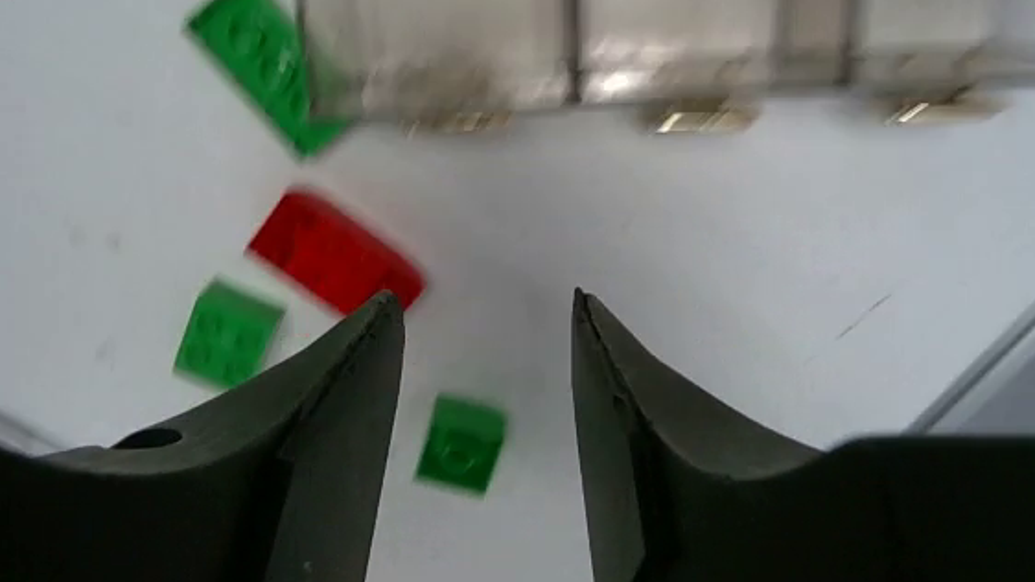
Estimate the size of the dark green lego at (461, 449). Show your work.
Physical size ≈ 3.6 cm
Edges: (452, 485), (474, 401)
Size in pixels = √((474 − 452)² + (485 − 401)²) = 87 px
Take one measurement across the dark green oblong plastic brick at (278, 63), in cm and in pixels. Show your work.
Physical size ≈ 2.7 cm
Edges: (247, 91), (301, 43)
Size in pixels = √((301 − 247)² + (91 − 43)²) = 72 px
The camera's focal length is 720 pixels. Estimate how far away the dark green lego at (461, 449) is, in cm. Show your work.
Depth = focal length × physical size ÷ size in pixels = 720 × 3.6 ÷ 87 = 29.8 cm
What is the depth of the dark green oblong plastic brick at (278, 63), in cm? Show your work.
Depth = focal length × physical size ÷ size in pixels = 720 × 2.7 ÷ 72 = 27.0 cm
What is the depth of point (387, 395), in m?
0.127
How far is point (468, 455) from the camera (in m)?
0.302
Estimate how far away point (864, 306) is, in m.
0.300
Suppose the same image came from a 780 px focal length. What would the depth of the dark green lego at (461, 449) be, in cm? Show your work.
Depth = focal length × physical size ÷ size in pixels = 780 × 3.6 ÷ 87 = 32.3 cm
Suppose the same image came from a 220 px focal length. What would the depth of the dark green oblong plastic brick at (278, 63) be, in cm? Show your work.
Depth = focal length × physical size ÷ size in pixels = 220 × 2.7 ÷ 72 = 8.2 cm
